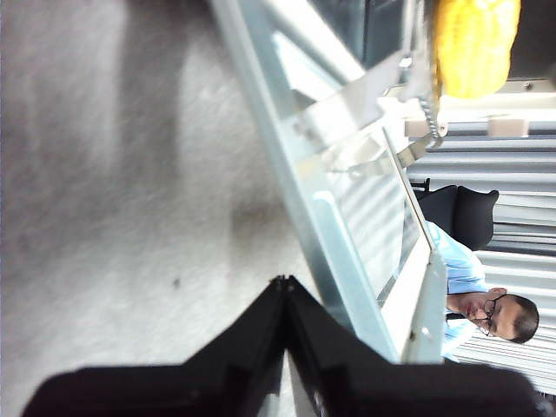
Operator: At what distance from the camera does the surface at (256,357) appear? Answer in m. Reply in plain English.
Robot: I'd say 0.081 m.
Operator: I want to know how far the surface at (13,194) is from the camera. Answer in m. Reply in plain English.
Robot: Around 0.111 m.
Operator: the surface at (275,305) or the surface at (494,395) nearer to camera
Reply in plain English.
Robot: The surface at (494,395), I think.
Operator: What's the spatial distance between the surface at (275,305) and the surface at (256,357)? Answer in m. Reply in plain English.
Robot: Estimated: 0.025 m.
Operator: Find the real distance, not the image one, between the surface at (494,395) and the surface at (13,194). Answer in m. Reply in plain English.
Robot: Around 0.122 m, point to point.
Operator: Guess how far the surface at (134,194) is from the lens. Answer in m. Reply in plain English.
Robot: The depth is 0.151 m.
